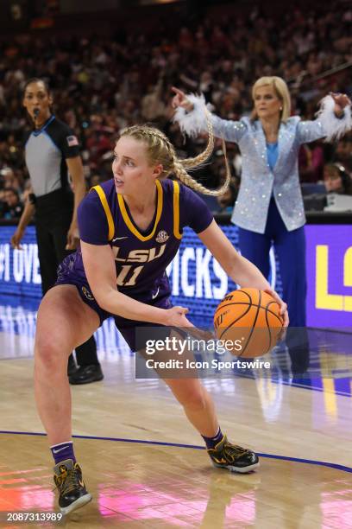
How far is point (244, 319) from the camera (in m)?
6.50
